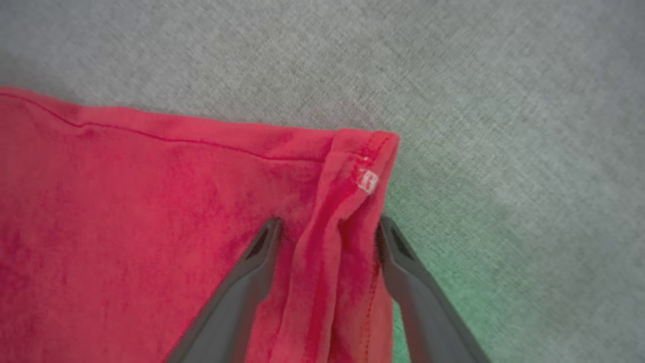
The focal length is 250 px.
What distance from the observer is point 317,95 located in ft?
0.307

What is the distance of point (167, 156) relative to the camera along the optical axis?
96mm

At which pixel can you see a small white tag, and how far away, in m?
(368, 180), 0.088 m

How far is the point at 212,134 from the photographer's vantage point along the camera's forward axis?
0.309 feet

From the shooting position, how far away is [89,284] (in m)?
0.097

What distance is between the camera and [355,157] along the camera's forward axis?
90 millimetres

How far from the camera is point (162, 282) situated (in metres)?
0.096

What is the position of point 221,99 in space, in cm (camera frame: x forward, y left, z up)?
(9.4, 3.8, 3.1)

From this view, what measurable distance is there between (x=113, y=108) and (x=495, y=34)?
15.1 cm

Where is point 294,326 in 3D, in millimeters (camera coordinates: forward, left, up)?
(93, 10, -55)

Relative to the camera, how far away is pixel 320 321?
0.092 metres

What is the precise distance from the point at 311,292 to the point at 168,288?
56 mm

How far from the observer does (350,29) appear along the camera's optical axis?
9.3cm

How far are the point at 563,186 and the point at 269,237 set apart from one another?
114mm

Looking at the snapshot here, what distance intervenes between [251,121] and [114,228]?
6.9 centimetres
